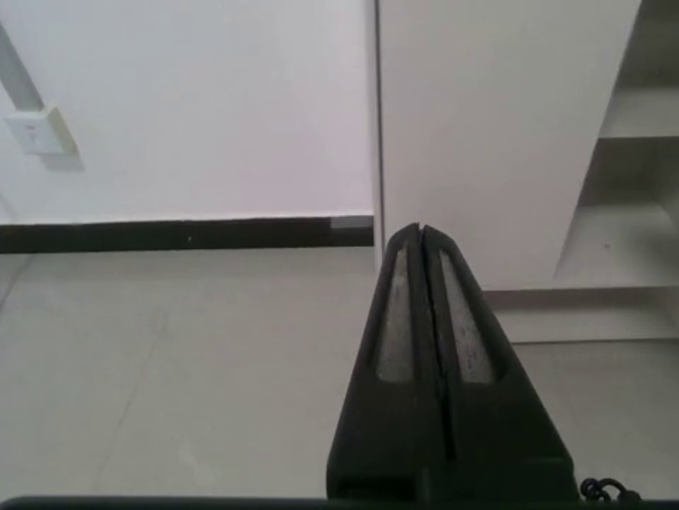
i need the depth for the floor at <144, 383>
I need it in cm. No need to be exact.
66 cm.
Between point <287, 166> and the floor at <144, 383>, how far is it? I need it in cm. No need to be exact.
37 cm.
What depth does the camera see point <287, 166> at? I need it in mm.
739 mm.
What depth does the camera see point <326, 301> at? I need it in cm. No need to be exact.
73 cm.
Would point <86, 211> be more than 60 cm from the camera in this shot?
Yes.
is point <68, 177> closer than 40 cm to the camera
No.
